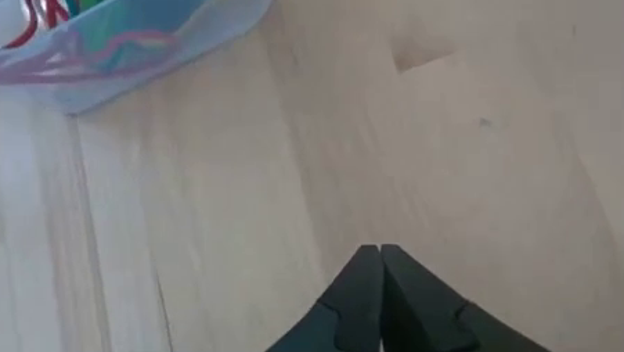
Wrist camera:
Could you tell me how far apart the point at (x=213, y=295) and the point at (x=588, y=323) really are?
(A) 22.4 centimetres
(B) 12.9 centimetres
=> B
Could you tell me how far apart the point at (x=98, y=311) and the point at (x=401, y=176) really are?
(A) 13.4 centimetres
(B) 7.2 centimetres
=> A
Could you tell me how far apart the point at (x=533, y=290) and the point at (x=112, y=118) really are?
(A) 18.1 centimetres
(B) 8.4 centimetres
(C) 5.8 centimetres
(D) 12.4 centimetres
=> A
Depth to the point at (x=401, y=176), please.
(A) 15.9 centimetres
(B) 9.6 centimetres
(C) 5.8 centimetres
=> A
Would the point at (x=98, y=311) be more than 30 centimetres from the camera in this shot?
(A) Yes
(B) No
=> B
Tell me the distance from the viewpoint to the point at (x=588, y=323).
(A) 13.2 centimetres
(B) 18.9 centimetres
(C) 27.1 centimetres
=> A
